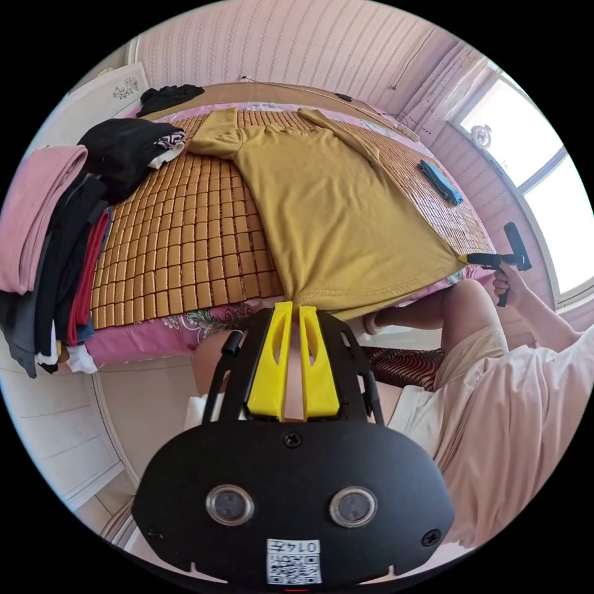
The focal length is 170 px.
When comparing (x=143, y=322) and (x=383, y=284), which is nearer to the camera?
(x=143, y=322)

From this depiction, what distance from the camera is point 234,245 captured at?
257 millimetres

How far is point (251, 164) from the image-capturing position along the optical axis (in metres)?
0.30

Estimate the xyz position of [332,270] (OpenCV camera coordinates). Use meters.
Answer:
(0.055, -0.054, 0.282)

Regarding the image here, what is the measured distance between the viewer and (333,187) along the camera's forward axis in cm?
33.6

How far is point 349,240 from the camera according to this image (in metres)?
0.31

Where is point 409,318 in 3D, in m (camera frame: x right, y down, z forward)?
(0.448, 0.062, 0.628)

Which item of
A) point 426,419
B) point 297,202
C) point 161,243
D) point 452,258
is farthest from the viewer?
point 452,258

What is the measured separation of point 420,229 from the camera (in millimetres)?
372

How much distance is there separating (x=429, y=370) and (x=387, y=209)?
39.1 cm

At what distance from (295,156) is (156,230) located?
361 mm

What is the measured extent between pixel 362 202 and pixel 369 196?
4.4cm

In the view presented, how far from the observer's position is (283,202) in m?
0.29

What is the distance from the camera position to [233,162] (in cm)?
31.0

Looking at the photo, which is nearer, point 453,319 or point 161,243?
point 161,243

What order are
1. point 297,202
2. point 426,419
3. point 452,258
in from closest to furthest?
point 426,419
point 297,202
point 452,258

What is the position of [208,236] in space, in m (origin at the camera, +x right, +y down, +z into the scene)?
(-0.152, -0.112, 0.254)

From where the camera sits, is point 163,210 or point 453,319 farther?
point 453,319

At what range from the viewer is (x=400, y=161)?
0.52 meters

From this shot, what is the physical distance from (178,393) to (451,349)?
3.388ft

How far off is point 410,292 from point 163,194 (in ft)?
1.85

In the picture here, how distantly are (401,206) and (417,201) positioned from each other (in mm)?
138

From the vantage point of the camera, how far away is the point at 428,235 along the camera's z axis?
1.231 feet
